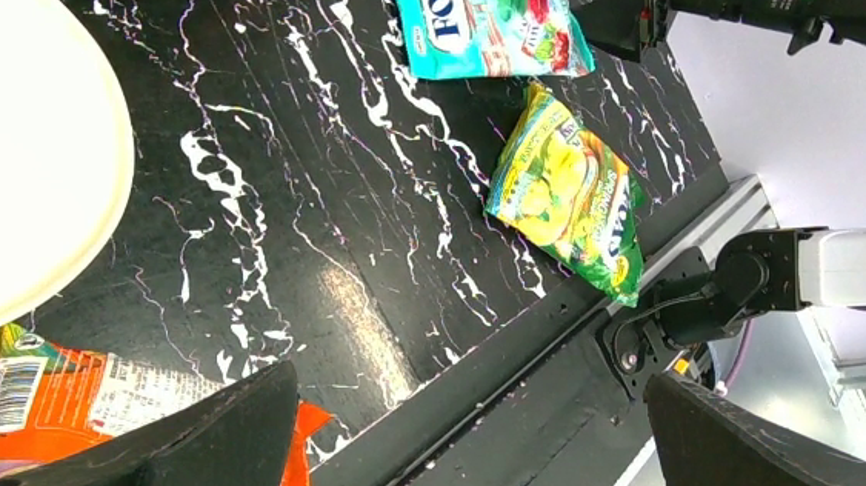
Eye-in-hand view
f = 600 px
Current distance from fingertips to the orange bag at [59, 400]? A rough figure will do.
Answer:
about 0.20 metres
